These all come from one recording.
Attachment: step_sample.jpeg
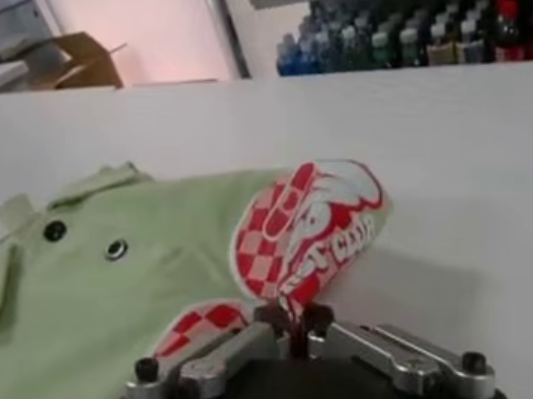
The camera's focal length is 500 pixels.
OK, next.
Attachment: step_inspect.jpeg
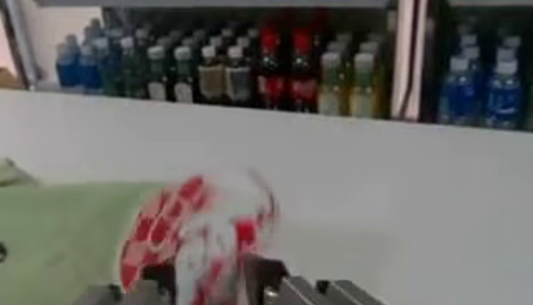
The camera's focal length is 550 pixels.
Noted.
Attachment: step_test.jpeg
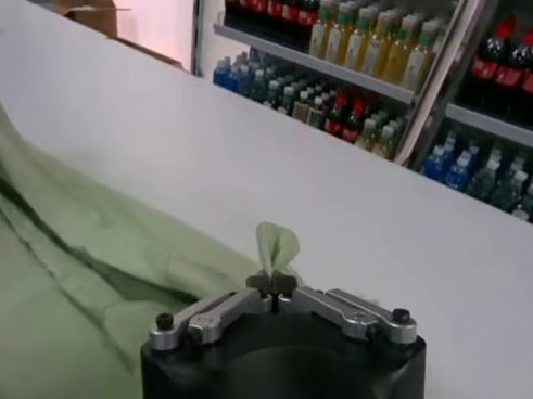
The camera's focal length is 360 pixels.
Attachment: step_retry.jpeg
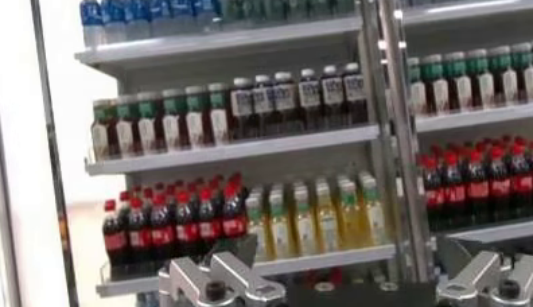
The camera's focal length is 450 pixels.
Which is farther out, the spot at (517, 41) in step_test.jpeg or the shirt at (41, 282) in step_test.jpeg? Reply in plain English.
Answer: That would be the spot at (517, 41) in step_test.jpeg.
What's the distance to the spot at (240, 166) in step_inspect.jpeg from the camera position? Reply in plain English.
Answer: Approximately 41.4 cm.
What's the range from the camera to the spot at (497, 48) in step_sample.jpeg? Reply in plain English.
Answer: About 105.3 cm.
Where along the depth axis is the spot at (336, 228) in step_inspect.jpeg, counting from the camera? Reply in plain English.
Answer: It's 34.6 cm away.
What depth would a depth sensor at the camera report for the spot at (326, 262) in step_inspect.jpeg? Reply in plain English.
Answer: I'd estimate 32.0 cm.
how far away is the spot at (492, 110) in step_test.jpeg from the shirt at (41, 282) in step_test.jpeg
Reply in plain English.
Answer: My estimate is 121.4 cm.
